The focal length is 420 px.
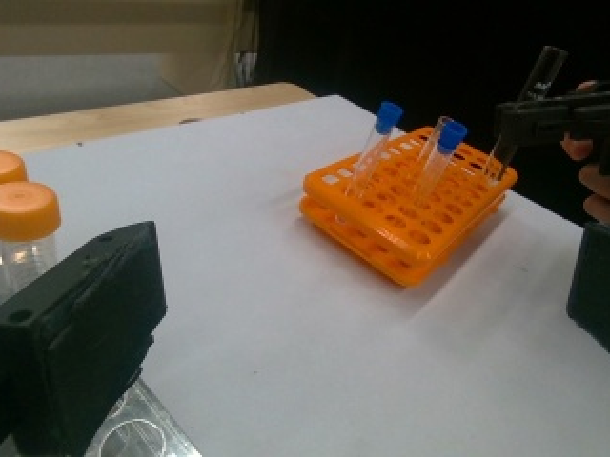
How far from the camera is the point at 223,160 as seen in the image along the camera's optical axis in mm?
428

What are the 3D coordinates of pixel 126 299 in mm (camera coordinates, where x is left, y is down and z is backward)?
(32, 13, -75)

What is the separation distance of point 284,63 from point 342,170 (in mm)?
1192

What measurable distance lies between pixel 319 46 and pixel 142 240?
58.19 inches

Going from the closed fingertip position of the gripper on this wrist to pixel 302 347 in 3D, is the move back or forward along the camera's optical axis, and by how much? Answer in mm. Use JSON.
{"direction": "forward", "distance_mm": 158}

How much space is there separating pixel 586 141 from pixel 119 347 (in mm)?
313

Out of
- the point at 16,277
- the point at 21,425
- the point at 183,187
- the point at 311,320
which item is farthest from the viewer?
the point at 183,187

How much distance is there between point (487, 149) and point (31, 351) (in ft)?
3.881

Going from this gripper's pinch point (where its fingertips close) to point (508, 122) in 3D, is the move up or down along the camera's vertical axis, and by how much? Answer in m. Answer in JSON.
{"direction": "up", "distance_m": 0.072}

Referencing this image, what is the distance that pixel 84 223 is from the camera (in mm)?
315

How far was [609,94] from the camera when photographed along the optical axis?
27.7 centimetres

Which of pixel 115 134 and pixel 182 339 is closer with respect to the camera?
pixel 182 339

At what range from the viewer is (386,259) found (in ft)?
1.068

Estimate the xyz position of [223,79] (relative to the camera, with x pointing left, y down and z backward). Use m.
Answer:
(0.356, -0.661, -1.838)

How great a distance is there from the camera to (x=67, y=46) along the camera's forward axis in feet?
4.624

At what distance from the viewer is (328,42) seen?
4.603 feet

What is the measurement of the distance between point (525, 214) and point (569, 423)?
0.276 meters

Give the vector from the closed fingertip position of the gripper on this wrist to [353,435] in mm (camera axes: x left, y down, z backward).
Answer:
(-13, 114, -119)

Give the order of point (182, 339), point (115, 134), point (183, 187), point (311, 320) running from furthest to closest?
point (115, 134), point (183, 187), point (311, 320), point (182, 339)

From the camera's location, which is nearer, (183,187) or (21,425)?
(21,425)

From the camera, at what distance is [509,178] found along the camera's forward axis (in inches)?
17.25

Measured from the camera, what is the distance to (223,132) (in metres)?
0.476

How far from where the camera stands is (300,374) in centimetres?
25.4

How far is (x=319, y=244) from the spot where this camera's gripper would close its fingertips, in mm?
245

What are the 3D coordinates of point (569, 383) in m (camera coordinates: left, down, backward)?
(-0.193, 0.114, -0.292)

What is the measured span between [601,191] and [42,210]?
35.6 centimetres

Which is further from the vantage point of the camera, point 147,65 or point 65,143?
point 147,65
